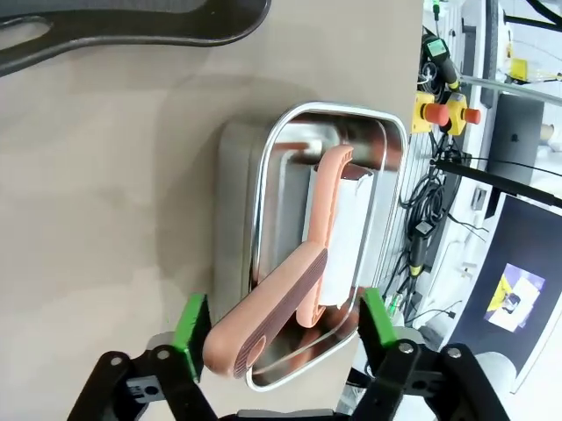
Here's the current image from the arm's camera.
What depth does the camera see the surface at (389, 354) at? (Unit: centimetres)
Depth: 9.6 centimetres.
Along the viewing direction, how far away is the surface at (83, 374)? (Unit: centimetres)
I'd estimate 16.3 centimetres.
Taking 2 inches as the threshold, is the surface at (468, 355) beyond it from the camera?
Yes
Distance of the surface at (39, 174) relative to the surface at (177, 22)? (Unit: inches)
About 3.8 inches, straight-line.
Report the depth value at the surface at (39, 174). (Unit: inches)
Depth: 4.7 inches.
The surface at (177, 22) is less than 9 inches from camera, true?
Yes
